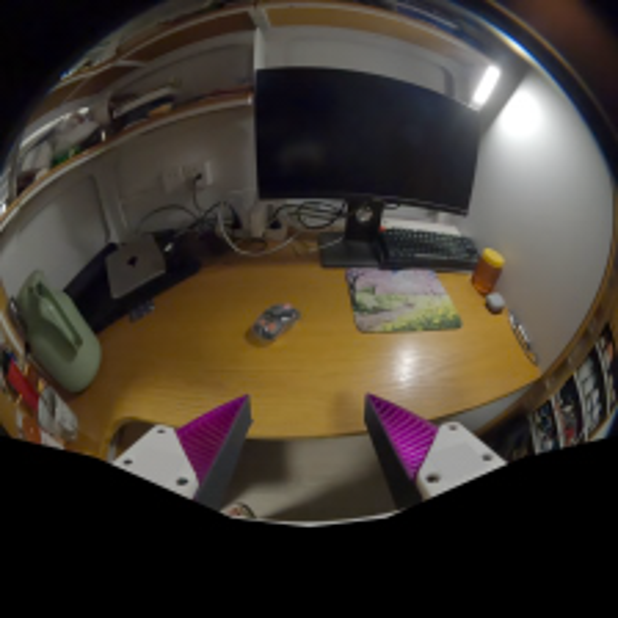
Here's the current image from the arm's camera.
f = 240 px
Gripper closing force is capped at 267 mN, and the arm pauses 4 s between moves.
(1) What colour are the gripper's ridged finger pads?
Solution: They are purple-magenta.
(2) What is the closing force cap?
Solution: 267 mN
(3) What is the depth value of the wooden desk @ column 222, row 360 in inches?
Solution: 16.5 inches
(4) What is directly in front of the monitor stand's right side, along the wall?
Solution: A black keyboard
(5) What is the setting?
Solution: It is an indoor workspace with a wooden desk against a wall.
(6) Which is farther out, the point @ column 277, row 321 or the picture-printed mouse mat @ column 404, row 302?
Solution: the picture-printed mouse mat
